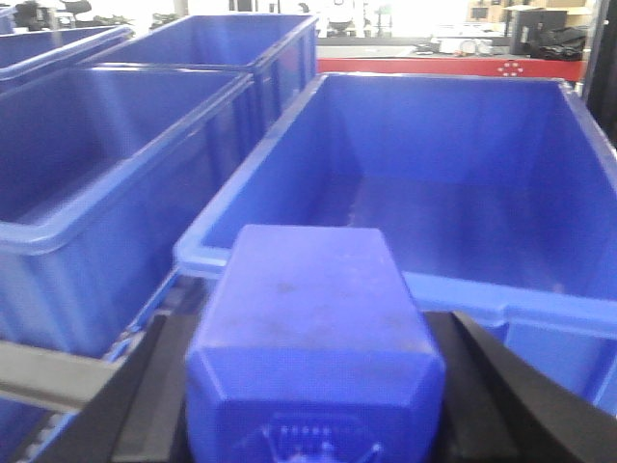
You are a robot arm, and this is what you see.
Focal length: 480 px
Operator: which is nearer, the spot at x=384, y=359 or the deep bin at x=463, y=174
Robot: the spot at x=384, y=359
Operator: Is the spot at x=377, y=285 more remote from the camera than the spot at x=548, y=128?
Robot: no
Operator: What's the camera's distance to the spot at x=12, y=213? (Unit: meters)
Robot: around 0.711m
